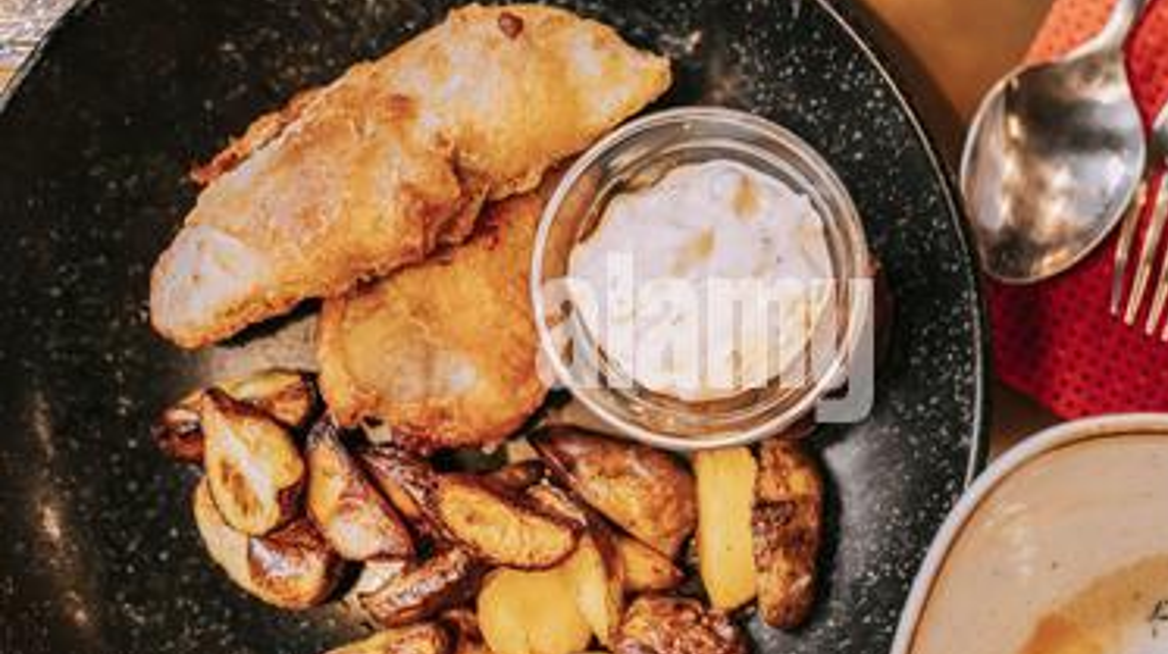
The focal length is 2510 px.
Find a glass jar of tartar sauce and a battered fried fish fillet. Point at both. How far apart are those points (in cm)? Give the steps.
Glass jar of tartar sauce: pixel (702, 280), depth ≈ 57.6 cm
Battered fried fish fillet: pixel (389, 164), depth ≈ 57.9 cm
Offset across the image ≈ 7.7 cm
Depth offset = 57.9 - 57.6 = 0.3 cm
Straight-line distance = sqrt(offset across the image^2 + depth offset^2) = sqrt(7.7^2 + 0.3^2) = 7.7 cm
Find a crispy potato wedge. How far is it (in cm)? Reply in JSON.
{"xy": [787, 533], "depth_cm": 58.4}
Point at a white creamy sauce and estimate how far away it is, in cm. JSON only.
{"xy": [706, 280], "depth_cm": 57.6}
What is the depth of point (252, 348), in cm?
62.3
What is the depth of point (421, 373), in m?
0.592
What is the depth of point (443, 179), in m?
0.580
